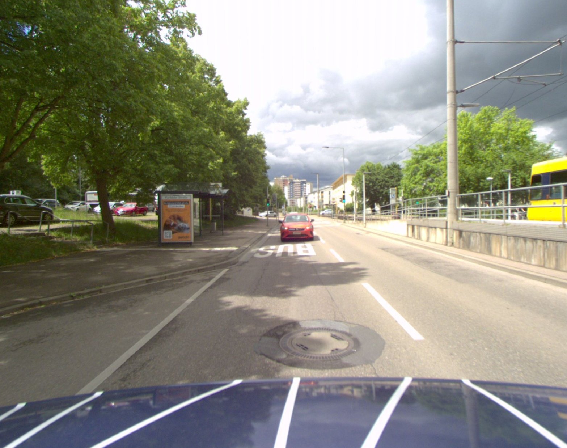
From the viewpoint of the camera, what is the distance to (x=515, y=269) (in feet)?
24.2

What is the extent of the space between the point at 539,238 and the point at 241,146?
922 inches

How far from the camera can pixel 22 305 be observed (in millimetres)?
6191

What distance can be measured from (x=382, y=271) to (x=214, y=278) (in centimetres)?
439

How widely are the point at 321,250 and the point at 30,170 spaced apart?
32155 mm

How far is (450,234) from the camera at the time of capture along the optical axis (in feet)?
35.5

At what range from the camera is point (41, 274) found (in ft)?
28.9

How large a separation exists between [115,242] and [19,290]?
8.51 meters

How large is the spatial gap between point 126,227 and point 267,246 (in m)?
8.64

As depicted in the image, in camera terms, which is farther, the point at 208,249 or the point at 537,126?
the point at 537,126

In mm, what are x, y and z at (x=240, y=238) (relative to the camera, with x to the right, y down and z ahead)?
(-2306, 797, 18363)

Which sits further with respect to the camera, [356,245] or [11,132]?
[356,245]

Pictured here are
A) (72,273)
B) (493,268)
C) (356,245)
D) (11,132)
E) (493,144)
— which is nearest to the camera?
(493,268)

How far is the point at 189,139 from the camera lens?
575 inches

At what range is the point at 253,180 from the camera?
98.6 feet

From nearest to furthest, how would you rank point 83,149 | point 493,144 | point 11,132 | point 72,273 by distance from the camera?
point 72,273 → point 11,132 → point 83,149 → point 493,144

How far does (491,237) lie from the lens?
8.54 m

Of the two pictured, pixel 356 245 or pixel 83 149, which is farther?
pixel 83 149

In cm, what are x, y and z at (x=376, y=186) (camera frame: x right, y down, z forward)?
(2038, -824, 7050)

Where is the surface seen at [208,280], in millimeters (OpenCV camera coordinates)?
(-1834, 1408, 8363)

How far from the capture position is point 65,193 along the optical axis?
41.4m

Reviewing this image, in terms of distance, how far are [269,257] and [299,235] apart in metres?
5.40

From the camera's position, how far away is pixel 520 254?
749cm
